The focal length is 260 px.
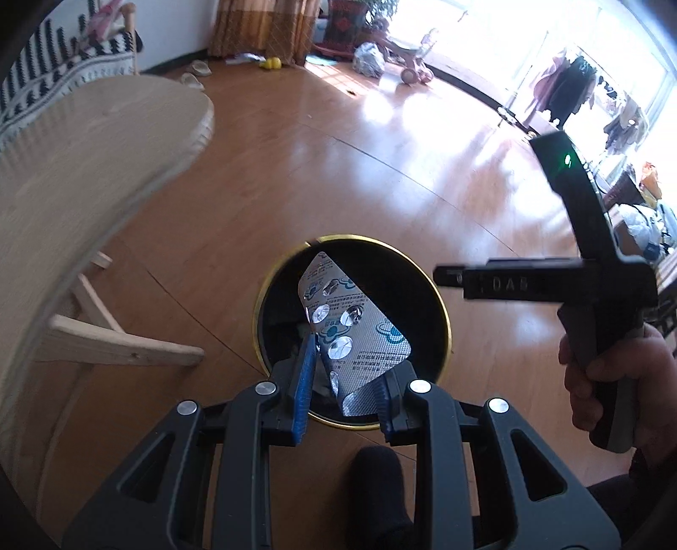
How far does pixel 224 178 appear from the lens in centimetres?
70.6

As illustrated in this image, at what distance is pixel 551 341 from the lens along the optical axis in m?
0.70

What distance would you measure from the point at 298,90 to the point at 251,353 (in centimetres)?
130.7

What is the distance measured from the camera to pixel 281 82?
1165 millimetres

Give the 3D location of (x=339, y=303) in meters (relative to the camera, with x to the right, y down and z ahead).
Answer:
(0.000, 0.014, 0.128)

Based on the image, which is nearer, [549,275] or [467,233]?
[549,275]

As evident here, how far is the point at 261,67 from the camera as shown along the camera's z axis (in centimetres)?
127.9

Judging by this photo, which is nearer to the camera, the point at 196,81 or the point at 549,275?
the point at 549,275

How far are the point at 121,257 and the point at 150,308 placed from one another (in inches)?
7.61

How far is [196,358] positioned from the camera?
1.400 feet

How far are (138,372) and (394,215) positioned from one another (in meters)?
0.81

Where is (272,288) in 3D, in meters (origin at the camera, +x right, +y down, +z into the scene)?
(-0.081, 0.017, 0.306)

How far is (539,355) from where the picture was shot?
2.154ft

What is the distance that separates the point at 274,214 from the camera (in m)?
0.68

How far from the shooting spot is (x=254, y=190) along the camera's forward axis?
0.70m

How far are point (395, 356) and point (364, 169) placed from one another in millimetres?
872

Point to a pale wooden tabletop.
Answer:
(85, 178)

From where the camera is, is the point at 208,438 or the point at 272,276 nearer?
the point at 208,438
